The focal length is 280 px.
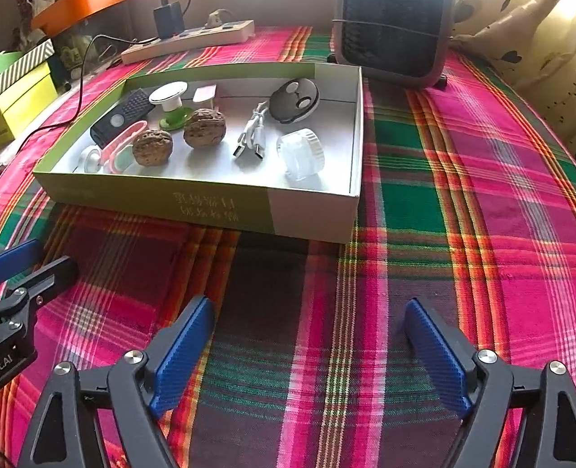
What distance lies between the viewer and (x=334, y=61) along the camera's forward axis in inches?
11.10

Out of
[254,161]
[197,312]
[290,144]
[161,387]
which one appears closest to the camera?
[161,387]

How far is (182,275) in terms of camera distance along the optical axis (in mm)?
133

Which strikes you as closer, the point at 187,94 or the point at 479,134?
the point at 479,134

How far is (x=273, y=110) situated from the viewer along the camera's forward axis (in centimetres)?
19.4

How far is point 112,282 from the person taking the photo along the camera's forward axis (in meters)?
0.132

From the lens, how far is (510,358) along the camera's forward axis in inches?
3.62

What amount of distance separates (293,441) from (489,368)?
76 millimetres

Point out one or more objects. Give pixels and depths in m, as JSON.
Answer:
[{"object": "grey fan heater", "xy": [395, 19], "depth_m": 0.183}]

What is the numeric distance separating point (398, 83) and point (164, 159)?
0.230 meters

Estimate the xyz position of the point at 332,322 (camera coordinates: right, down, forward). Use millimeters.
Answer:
(19, 38, 116)

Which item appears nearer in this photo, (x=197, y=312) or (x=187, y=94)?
(x=197, y=312)

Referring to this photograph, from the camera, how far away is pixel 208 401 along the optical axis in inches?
3.85

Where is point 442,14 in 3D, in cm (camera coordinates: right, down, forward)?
(13.4, -19.6, 16.0)

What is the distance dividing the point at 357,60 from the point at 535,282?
0.248 m

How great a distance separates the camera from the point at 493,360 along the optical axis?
0.062 meters

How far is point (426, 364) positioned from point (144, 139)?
7.93 inches

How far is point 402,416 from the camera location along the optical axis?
8.8cm
